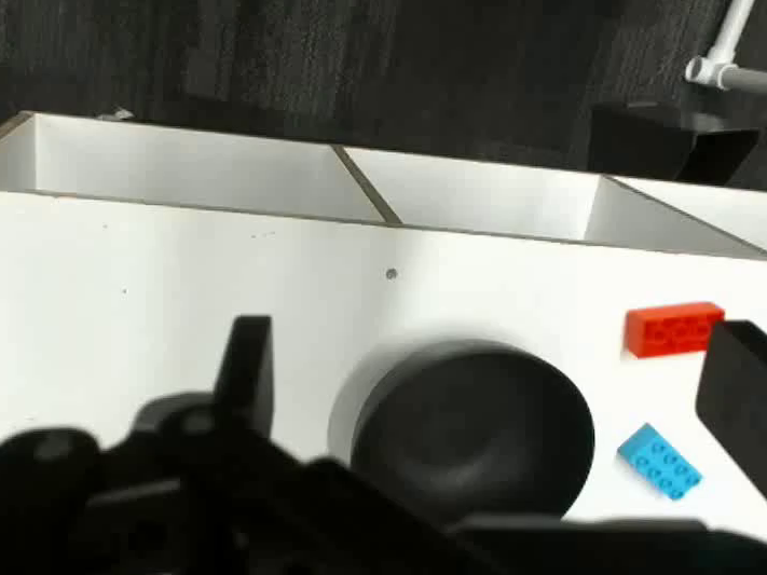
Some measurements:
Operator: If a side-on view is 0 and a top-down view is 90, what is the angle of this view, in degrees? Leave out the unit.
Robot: 68
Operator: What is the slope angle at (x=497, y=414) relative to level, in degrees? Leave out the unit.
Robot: 20
